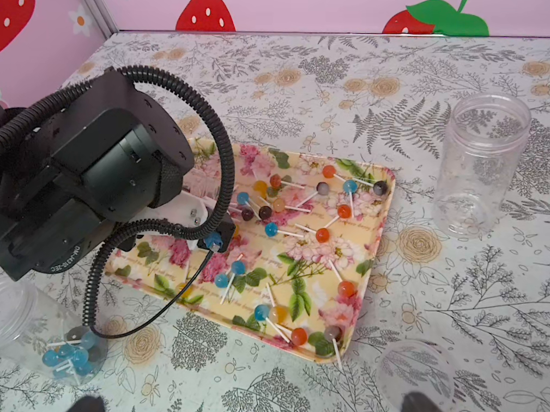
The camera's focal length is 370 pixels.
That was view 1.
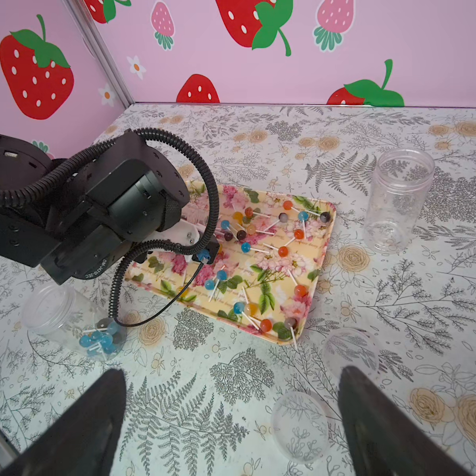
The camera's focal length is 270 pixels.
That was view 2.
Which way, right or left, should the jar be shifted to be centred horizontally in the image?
left
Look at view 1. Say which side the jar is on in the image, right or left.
right
